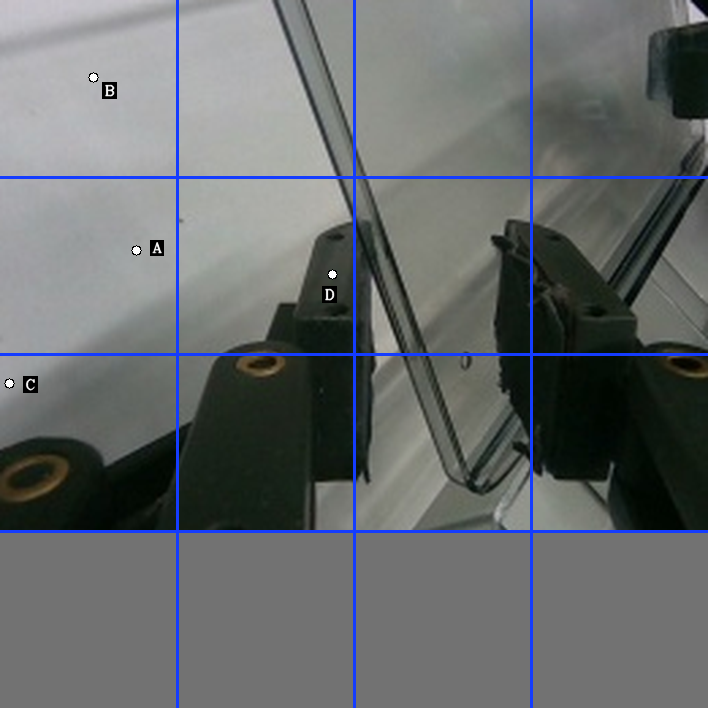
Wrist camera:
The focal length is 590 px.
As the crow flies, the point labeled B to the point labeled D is 116 mm.
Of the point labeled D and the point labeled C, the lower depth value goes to the point labeled D.
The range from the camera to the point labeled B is 165 mm.
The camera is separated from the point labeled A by 146 mm.
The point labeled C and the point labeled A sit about 40 mm from each other.
